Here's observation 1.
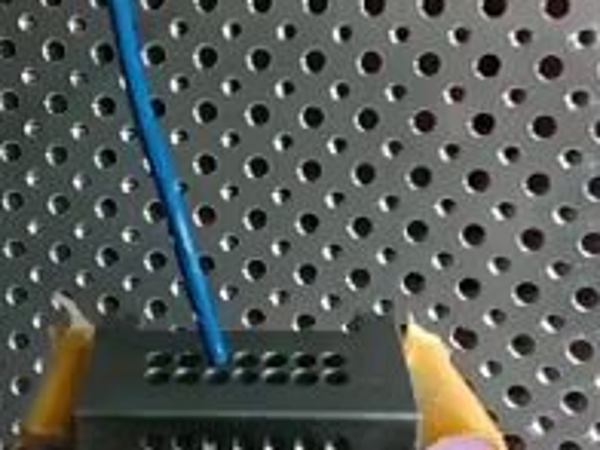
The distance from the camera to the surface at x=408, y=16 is 32.3 cm.
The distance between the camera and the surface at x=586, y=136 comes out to 32.4 cm.
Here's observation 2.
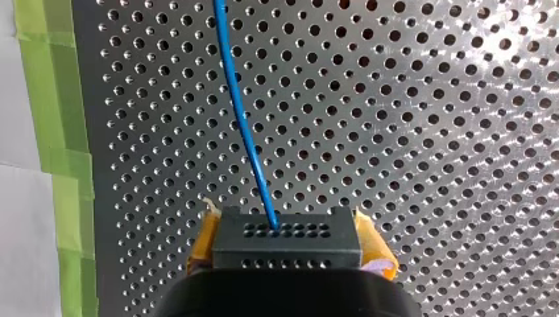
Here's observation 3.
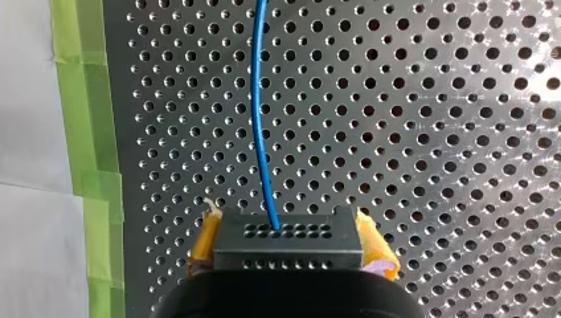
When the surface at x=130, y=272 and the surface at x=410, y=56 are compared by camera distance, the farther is the surface at x=130, y=272.
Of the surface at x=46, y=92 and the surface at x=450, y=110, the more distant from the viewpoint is the surface at x=46, y=92.
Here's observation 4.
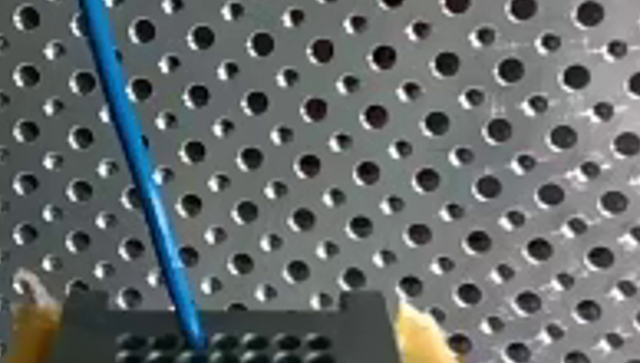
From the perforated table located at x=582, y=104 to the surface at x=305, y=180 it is 9.3 cm.
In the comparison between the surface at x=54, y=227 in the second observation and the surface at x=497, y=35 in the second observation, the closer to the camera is the surface at x=497, y=35 in the second observation.
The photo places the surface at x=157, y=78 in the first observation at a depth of 34.1 cm.
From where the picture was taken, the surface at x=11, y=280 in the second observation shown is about 43.6 cm away.
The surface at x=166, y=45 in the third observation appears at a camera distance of 31.9 cm.
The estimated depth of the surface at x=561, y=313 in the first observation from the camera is 34.1 cm.
